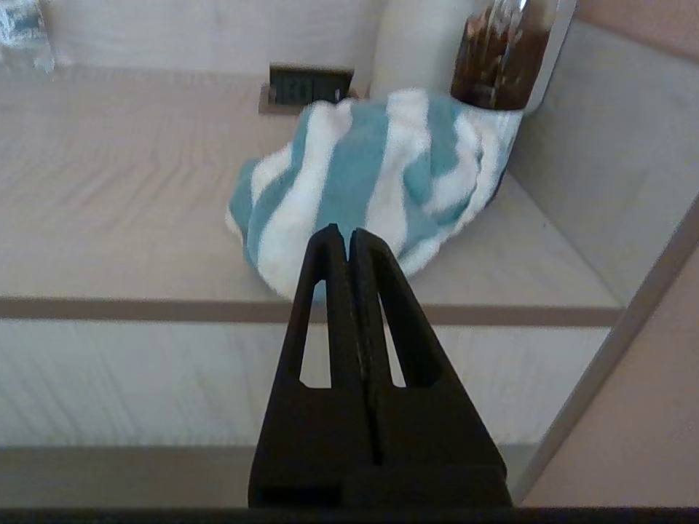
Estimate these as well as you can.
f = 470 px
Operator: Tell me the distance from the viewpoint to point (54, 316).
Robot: about 28.2 cm
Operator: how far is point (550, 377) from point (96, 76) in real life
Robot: about 64.4 cm
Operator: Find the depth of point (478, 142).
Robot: about 34.7 cm
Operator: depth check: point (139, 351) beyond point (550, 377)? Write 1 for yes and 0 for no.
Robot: 0
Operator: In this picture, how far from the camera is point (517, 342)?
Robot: about 34.2 cm
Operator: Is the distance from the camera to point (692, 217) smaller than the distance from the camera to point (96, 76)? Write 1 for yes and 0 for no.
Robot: 1
